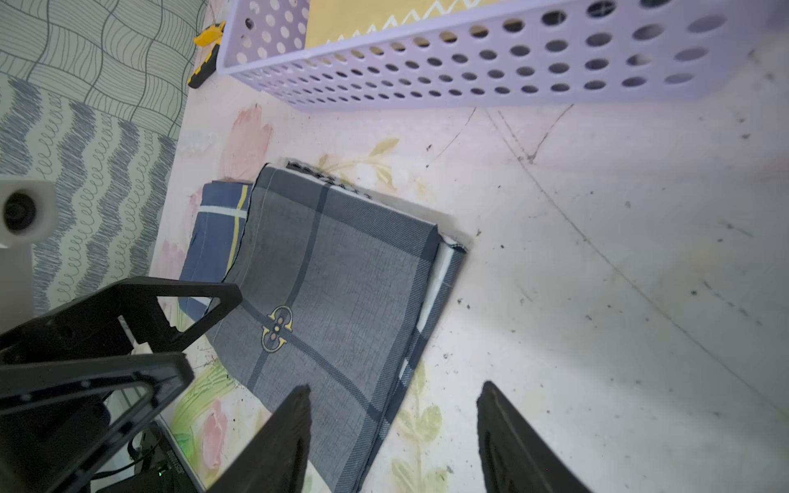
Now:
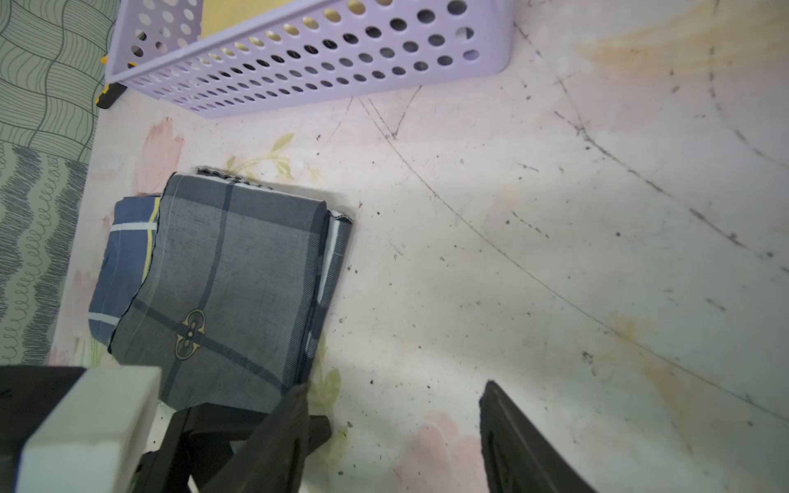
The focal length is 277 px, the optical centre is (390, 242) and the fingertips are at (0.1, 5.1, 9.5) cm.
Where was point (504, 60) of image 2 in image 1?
[701, 88]
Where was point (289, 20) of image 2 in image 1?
[426, 33]
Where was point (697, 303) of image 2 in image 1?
out of view
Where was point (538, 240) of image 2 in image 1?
[743, 325]
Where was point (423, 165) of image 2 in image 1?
[570, 201]
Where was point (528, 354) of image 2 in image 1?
[711, 463]
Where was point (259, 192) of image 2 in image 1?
[358, 201]
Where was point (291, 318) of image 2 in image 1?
[387, 341]
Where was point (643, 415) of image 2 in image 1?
out of view
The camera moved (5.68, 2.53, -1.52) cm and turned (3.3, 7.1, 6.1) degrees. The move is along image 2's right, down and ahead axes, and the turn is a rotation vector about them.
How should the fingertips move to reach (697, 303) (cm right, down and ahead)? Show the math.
In image 1: out of view, so can't triangulate
Estimated depth ≈ 11.5 cm
Right of the camera = (x - centre x) × depth / focal length = (697 - 390) × 11.5 / 277 = 12.7 cm
Down from the camera = (y - centre y) × depth / focal length = (303 - 242) × 11.5 / 277 = 2.5 cm
From the fingertips = (right, down, depth) - fingertips = (12.7, 2.5, 11.5) - (0.1, 5.1, 9.5) = (12.6, -2.6, 2.0) cm
Would the fingertips close on that exact spot? no
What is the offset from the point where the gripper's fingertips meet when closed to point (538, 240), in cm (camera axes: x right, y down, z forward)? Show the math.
In image 1: (743, 325)
Lens distortion: small
Without the rotation = (743, 325) rotated by (-3.3, -7.1, -6.1) degrees = (675, 298)
Parallax in x = 675 - 538 = 137 px
Pixels from centre = 675 - 390 = 285 px
Depth = (focal length × move right - pixels from centre × move ahead) / parallax = (277 × 5.68 - 285 × (-1.52)) / 137 = (1573.36 - (-433.2)) / 137 = 2006.56 / 137 = 14.6 cm
Right of the camera = (x - centre x) × depth / focal length = (538 - 390) × 14.6 / 277 = 7.8 cm
Down from the camera = (y - centre y) × depth / focal length = (240 - 242) × 14.6 / 277 = -0.1 cm
From the fingertips = (right, down, depth) - fingertips = (7.8, -0.1, 14.6) - (0.1, 5.1, 9.5) = (7.7, -5.2, 5.1) cm
Would the fingertips close on that exact spot? no
